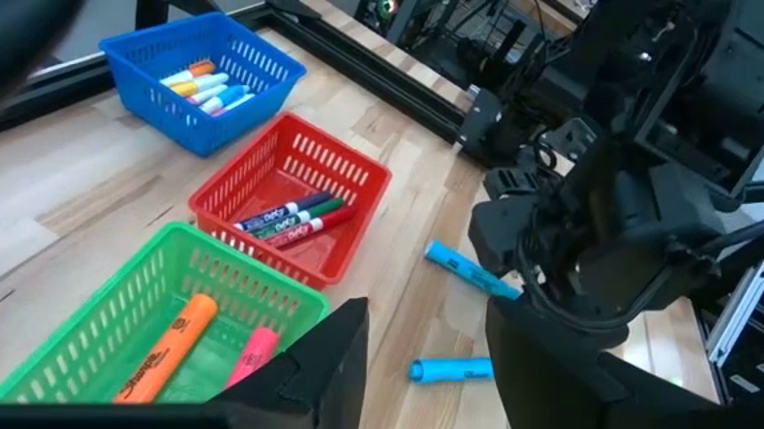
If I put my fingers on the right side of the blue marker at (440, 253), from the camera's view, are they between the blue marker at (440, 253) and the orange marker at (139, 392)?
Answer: No.
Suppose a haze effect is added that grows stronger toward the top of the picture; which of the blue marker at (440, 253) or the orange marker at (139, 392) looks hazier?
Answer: The blue marker.
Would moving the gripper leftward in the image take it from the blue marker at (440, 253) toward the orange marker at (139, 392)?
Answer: Yes.
